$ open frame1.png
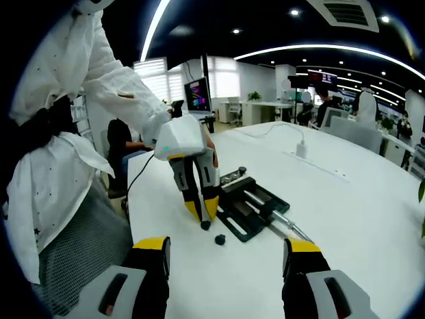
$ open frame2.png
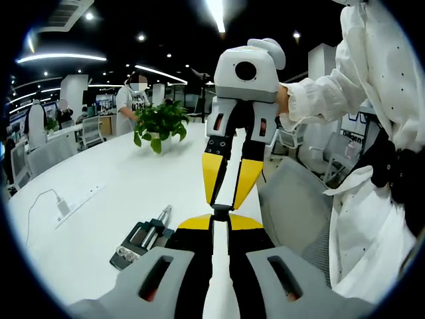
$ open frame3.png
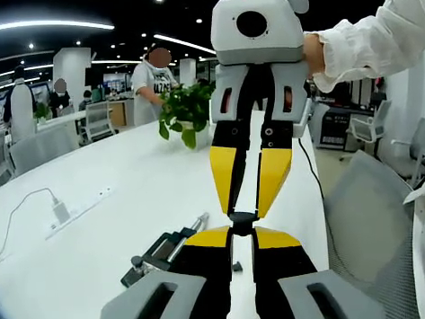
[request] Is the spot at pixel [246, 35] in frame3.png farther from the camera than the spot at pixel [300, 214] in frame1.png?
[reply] no
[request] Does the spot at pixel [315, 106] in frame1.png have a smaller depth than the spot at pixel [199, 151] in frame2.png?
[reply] no
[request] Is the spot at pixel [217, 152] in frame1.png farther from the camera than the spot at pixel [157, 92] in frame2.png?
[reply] no
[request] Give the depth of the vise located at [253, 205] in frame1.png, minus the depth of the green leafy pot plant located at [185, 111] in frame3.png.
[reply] -19.8 inches
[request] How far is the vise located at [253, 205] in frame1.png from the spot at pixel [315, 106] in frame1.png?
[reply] 116.7 inches
